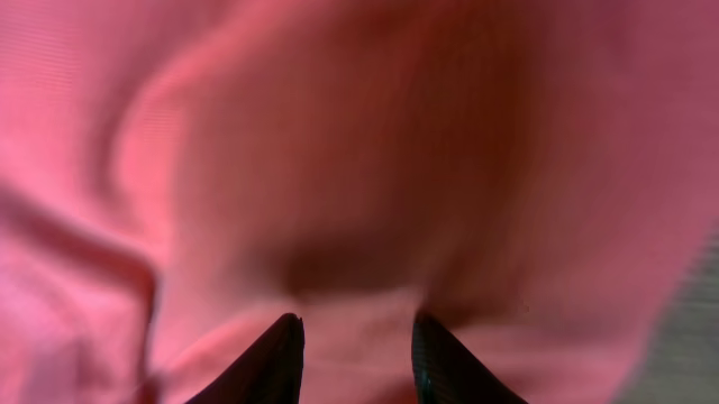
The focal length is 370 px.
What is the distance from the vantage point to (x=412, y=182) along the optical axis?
0.100m

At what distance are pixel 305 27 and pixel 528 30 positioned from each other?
2.06 inches

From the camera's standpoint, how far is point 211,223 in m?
0.113

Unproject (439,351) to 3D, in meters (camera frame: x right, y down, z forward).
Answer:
(0.016, 0.029, 0.071)

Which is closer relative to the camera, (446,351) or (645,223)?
(446,351)

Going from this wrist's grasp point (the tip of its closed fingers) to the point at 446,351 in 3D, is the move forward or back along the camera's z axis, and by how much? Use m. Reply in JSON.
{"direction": "back", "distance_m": 0.024}

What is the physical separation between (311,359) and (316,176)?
2.74 inches

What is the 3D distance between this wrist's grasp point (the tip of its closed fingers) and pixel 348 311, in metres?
0.025

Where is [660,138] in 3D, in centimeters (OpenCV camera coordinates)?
(7.5, -1.5, 8.9)

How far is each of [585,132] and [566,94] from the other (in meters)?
0.011

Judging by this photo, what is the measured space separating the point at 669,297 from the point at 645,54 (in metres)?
0.071

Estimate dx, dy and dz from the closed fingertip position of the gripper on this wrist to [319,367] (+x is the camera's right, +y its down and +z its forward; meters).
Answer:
(-0.013, 0.026, 0.037)

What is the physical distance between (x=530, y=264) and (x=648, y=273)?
3.3 centimetres

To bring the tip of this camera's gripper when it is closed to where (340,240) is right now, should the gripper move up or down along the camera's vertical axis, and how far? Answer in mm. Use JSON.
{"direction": "up", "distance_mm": 23}

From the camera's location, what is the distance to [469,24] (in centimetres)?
8.4

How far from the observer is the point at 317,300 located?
0.392 ft

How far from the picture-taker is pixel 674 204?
95mm

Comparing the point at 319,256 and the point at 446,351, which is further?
the point at 319,256

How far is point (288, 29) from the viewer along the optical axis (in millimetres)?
89

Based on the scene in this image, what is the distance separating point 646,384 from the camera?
12.0 cm

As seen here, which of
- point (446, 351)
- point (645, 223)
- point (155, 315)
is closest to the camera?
point (446, 351)

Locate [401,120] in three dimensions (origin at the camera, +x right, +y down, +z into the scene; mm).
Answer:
(12, -21, 94)

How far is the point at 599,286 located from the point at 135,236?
5.70 inches

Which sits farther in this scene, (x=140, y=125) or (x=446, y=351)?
(x=140, y=125)

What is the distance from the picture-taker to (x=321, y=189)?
0.342 feet

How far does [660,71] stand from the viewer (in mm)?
83

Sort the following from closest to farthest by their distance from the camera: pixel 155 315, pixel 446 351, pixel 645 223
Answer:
pixel 446 351
pixel 645 223
pixel 155 315
